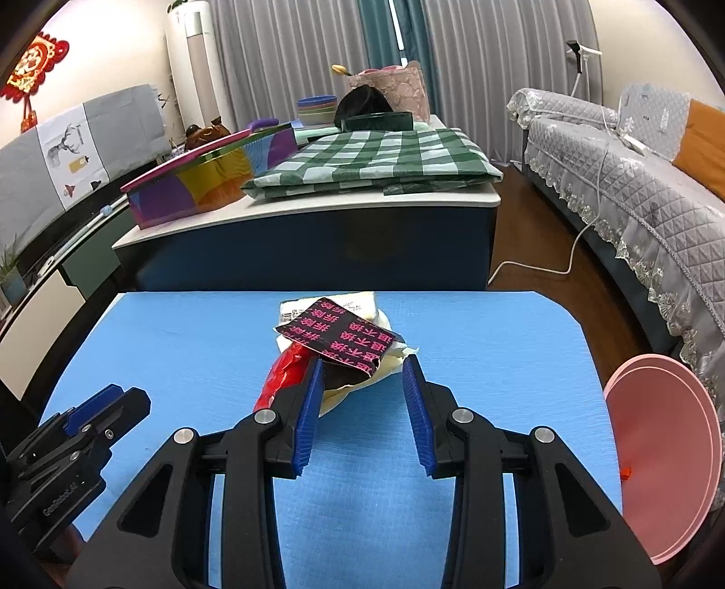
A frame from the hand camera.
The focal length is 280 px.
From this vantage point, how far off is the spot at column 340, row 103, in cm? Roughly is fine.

Roughly 59 centimeters from the viewpoint.

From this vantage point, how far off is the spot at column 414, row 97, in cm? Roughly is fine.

Roughly 60 centimeters from the viewpoint.

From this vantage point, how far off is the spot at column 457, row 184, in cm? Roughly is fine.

Roughly 22 centimeters from the viewpoint.

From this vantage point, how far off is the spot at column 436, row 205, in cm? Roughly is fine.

Roughly 22 centimeters from the viewpoint.

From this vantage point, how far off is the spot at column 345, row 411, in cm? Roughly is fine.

Roughly 20 centimeters from the viewpoint.

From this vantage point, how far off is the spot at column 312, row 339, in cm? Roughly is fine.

Roughly 13 centimeters from the viewpoint.

